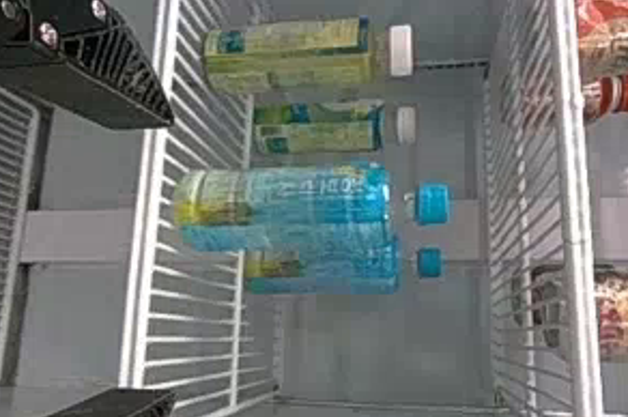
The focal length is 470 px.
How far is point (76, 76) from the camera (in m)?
0.13
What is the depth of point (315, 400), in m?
0.60
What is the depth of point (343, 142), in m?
0.51
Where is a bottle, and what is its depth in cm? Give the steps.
Pixel: (332, 54)
Endpoints: (205, 62), (411, 48)
Apparent span = √((411 − 205)² + (62 − 48)²) = 206 px
Actual span ≈ 17.4 cm
Depth = focal length × actual span ÷ apparent span = 470 × 17.4 ÷ 206 = 39.7 cm
